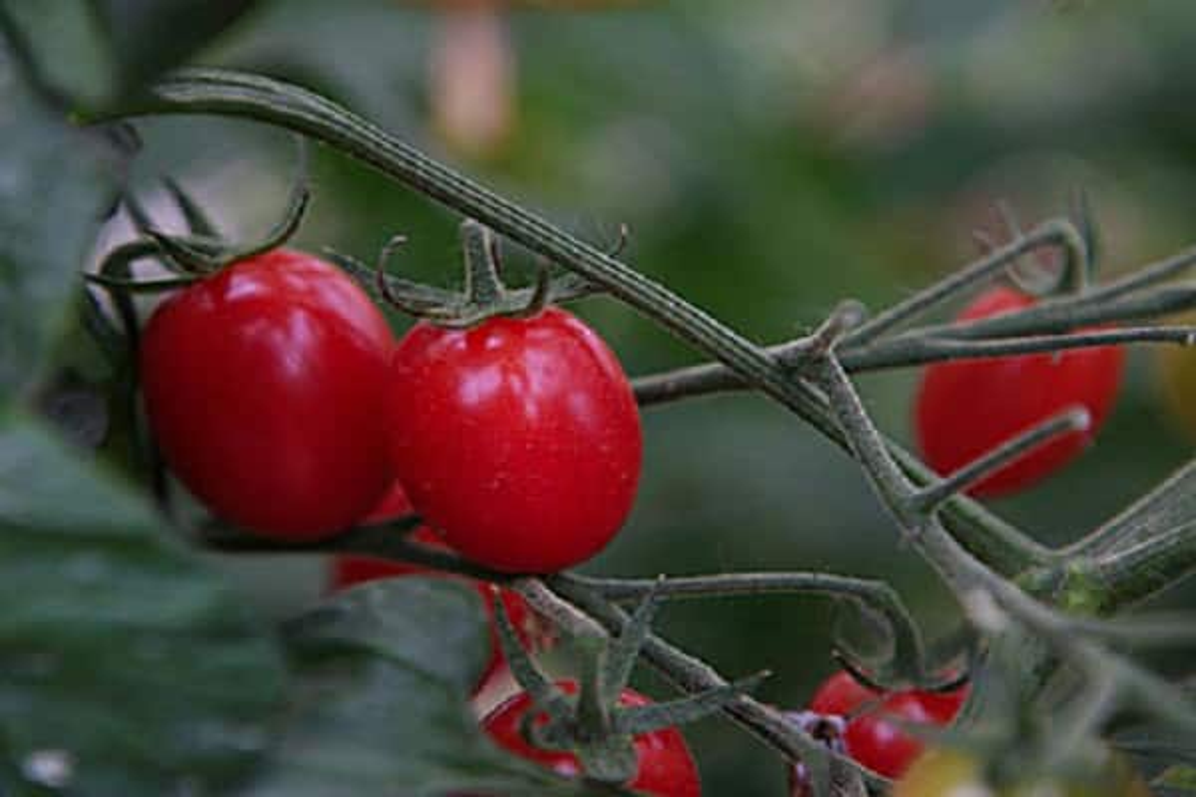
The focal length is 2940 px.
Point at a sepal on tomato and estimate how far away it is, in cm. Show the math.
Pixel: (602, 698)
Edges: (517, 682), (766, 676)
Size in pixels = √((766 − 517)² + (682 − 676)²) = 249 px
Physical size ≈ 2.5 cm
Depth = focal length × physical size / size in pixels = 2940 × 2.5 / 249 = 29.5 cm
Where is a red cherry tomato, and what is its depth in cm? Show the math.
Pixel: (272, 395)
Edges: (234, 264), (315, 536)
Size in pixels = √((315 − 234)² + (536 − 264)²) = 284 px
Physical size ≈ 3.2 cm
Depth = focal length × physical size / size in pixels = 2940 × 3.2 / 284 = 33.1 cm
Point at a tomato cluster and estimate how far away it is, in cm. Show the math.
Pixel: (385, 415)
Edges: (142, 363), (636, 471)
Size in pixels = √((636 − 142)² + (471 − 363)²) = 506 px
Physical size ≈ 5.6 cm
Depth = focal length × physical size / size in pixels = 2940 × 5.6 / 506 = 32.5 cm
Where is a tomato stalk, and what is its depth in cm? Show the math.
Pixel: (567, 254)
Edges: (184, 70), (1045, 556)
Size in pixels = √((1045 − 184)² + (556 − 70)²) = 989 px
Physical size ≈ 10.2 cm
Depth = focal length × physical size / size in pixels = 2940 × 10.2 / 989 = 30.3 cm
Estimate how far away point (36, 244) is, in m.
0.260
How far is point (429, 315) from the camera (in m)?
0.318
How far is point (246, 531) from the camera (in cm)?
34.6
